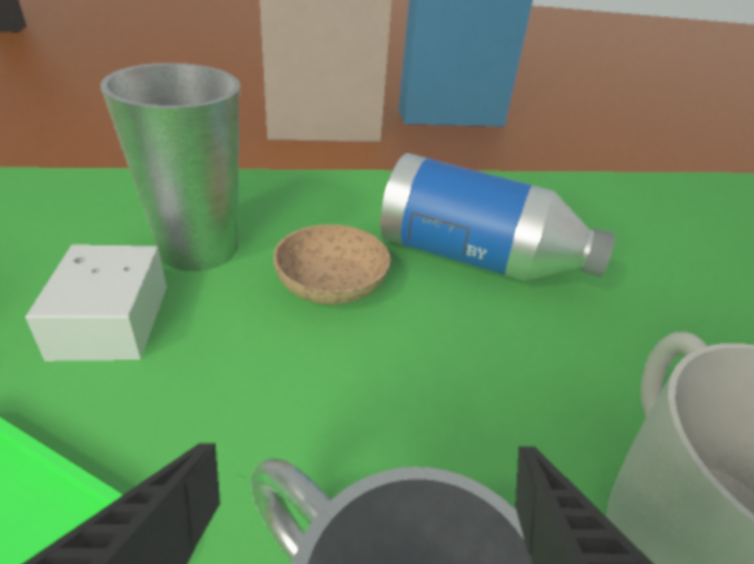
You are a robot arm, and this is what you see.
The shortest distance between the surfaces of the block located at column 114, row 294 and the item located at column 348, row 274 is 6 cm.
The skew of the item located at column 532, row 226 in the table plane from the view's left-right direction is 22°.
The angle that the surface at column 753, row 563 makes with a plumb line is 0°.
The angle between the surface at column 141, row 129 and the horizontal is 84°.
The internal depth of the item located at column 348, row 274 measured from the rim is 2 cm.
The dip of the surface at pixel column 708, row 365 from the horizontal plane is 90°.
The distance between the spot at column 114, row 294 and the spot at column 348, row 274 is 14 cm.
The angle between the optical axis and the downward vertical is 52°.
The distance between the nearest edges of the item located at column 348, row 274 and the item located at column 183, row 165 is 3 cm.
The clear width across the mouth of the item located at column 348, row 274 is 7 cm.
